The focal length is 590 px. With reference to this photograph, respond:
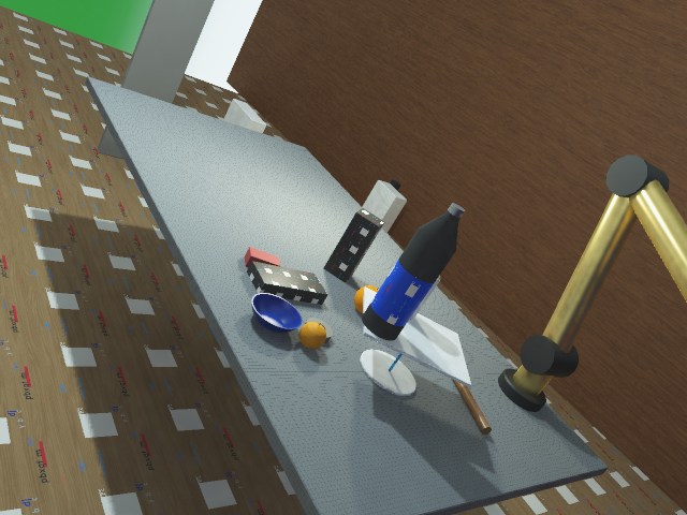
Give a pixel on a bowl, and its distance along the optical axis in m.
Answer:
(275, 313), 1.345 m

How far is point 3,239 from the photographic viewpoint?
222.8cm

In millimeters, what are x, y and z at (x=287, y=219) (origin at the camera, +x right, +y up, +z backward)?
(-178, 120, -1869)

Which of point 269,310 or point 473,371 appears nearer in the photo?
point 269,310

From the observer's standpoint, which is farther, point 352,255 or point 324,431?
point 352,255

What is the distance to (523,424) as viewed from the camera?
1.512m

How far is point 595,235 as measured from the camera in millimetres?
1516

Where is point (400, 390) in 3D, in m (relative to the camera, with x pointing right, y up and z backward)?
(0.130, -0.299, -1.338)

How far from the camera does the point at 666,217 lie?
1.362 m

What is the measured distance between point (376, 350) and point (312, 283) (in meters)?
0.233

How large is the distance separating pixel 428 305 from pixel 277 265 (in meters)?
0.585

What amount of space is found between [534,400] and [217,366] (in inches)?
46.55

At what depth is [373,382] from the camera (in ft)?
4.334

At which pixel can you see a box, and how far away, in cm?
(287, 282), 143.7 cm

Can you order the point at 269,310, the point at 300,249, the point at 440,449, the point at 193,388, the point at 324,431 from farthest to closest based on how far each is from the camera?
1. the point at 193,388
2. the point at 300,249
3. the point at 269,310
4. the point at 440,449
5. the point at 324,431

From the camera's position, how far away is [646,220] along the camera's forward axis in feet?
4.583

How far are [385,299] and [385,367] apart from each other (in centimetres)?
24.5

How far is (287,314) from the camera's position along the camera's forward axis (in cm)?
134.6

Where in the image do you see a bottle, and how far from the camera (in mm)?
(413, 275), 1177 mm

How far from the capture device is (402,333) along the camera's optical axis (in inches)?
51.39
